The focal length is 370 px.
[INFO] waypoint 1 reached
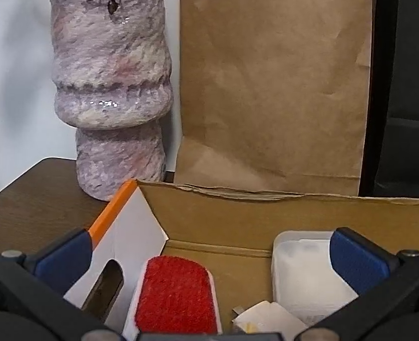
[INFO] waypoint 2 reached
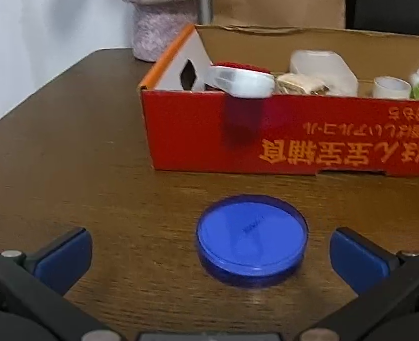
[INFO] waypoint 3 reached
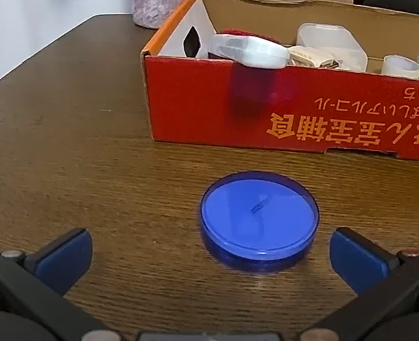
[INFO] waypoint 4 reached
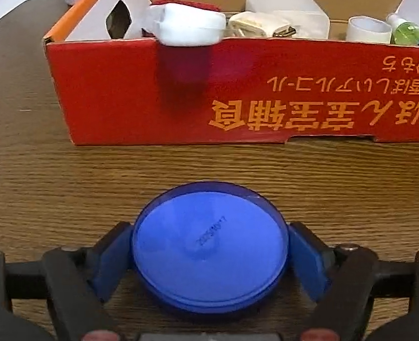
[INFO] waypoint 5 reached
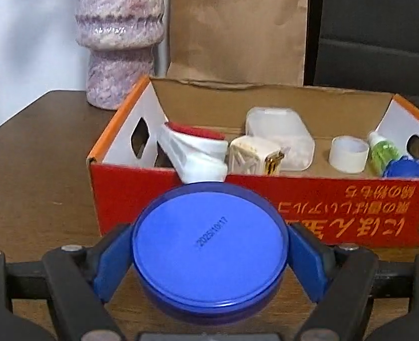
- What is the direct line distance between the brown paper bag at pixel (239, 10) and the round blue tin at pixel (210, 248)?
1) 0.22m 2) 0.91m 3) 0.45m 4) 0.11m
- 3
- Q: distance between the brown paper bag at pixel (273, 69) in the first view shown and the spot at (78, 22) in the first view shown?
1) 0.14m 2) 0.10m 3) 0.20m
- 3
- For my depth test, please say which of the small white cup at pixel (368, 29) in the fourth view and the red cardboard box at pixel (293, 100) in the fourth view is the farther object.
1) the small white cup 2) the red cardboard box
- 1
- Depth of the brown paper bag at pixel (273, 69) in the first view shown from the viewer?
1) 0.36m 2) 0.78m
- 1
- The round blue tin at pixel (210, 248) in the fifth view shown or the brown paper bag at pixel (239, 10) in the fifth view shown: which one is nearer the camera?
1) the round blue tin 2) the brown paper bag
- 1
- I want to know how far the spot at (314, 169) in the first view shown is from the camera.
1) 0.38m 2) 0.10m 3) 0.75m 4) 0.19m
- 1
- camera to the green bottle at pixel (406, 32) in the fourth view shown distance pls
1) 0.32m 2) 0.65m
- 1
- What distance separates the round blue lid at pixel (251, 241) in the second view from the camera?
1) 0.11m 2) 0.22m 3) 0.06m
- 2
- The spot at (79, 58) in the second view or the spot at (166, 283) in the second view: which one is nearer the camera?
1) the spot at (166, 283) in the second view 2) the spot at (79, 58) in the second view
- 1
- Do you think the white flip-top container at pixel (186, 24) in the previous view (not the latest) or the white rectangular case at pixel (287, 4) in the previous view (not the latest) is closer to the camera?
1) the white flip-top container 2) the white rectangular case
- 1
